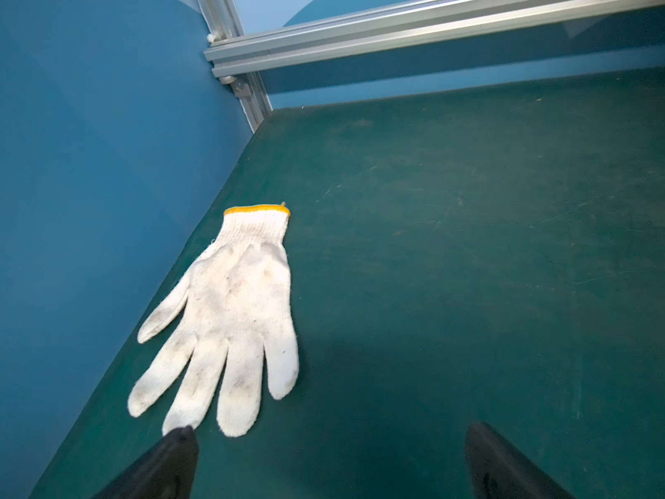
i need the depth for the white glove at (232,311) Approximately 22.9 cm.
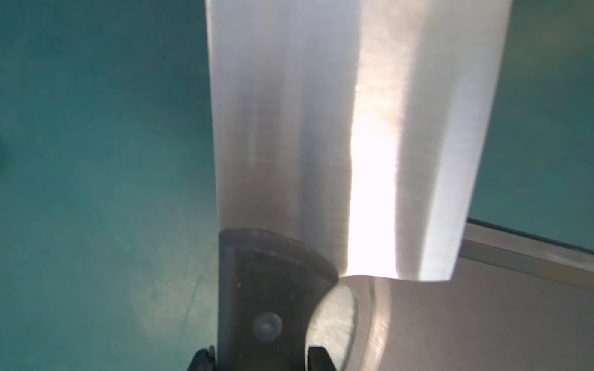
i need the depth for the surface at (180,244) Approximately 17.5 cm.
